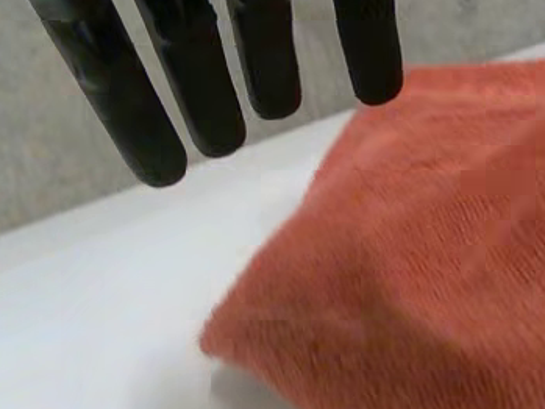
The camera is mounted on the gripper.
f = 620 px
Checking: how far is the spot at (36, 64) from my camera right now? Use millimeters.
636
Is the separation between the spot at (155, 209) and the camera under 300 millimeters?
no
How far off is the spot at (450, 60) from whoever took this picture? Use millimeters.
718
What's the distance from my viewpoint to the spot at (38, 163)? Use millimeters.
655
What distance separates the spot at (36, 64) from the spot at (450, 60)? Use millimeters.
444
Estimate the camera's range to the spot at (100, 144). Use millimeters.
662
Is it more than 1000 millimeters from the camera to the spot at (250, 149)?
no
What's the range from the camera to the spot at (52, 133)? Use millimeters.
652
